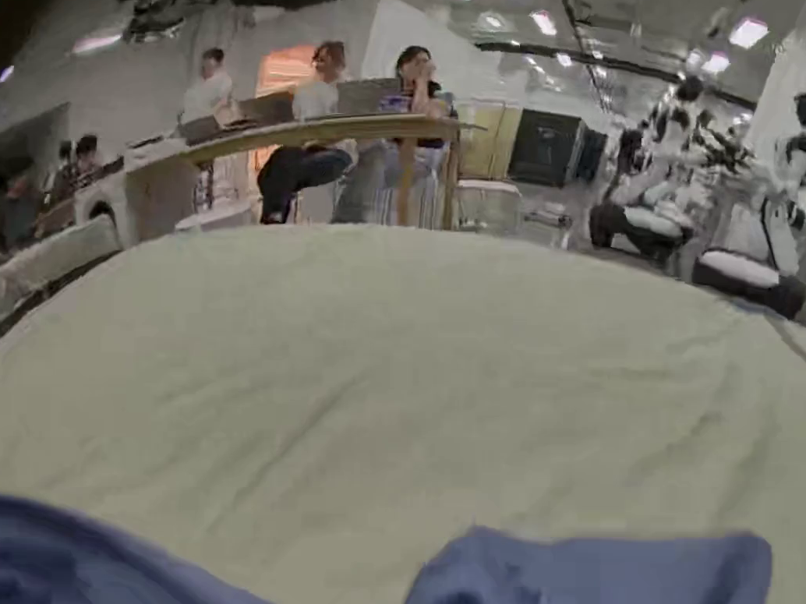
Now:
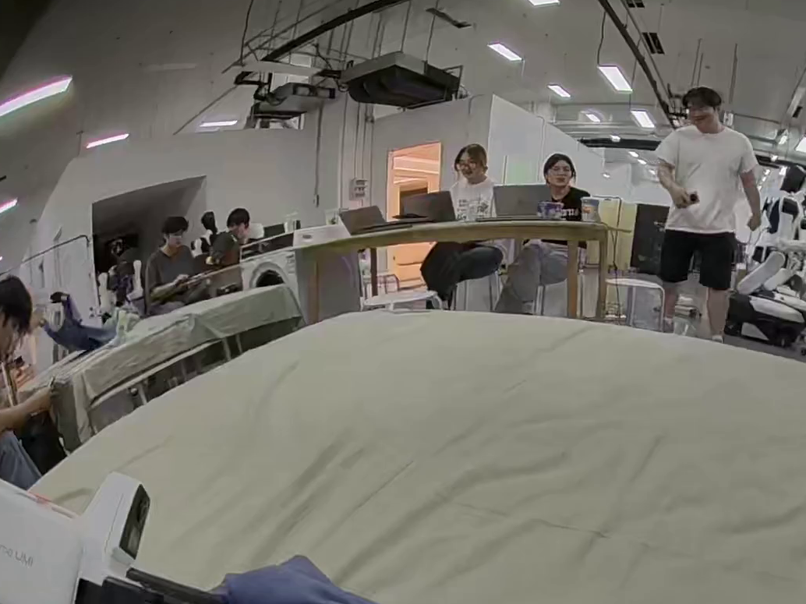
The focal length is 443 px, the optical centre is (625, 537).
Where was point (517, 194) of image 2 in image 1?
[363, 89]
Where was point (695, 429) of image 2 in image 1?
[412, 372]
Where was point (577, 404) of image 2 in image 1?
[271, 347]
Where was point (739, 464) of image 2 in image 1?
[450, 430]
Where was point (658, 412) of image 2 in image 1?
[372, 348]
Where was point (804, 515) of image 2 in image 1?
[525, 530]
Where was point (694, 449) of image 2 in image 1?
[387, 409]
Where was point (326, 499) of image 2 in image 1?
out of view
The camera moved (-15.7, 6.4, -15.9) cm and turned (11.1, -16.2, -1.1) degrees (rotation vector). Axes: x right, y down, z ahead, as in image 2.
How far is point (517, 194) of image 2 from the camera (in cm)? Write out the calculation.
In image 1: (363, 89)
Lens distortion: too large to triangulate
Depth: about 169.1 cm
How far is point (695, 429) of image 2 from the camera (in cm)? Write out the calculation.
In image 1: (412, 372)
Lens distortion: too large to triangulate
Depth: about 52.8 cm
